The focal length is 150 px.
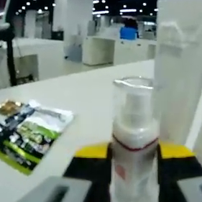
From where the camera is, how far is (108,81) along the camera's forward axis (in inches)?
18.67

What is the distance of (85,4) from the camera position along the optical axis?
3.90 meters

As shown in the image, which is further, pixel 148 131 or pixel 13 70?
pixel 13 70

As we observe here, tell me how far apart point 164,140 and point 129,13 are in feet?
18.70

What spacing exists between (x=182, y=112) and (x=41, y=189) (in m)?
0.11

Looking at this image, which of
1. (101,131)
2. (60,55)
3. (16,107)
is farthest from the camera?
(60,55)

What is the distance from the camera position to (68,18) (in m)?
3.83

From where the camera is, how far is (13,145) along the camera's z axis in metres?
0.19

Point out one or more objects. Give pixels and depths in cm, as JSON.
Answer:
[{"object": "tall white tube", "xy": [183, 67], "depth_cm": 9.5}, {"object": "small pump bottle", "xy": [134, 136], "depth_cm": 9.0}]

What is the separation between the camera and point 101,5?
4.84m

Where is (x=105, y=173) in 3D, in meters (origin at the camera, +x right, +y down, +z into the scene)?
(0.000, 0.041, 0.078)

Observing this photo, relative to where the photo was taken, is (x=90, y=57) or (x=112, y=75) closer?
(x=112, y=75)

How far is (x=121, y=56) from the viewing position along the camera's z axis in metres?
2.77

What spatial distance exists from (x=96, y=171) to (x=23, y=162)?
14.5cm

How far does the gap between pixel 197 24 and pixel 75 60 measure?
4221mm

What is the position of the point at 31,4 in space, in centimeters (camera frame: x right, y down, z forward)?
(-275.2, -322.3, 421.8)

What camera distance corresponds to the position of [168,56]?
0.10m

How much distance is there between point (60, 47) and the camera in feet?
6.11
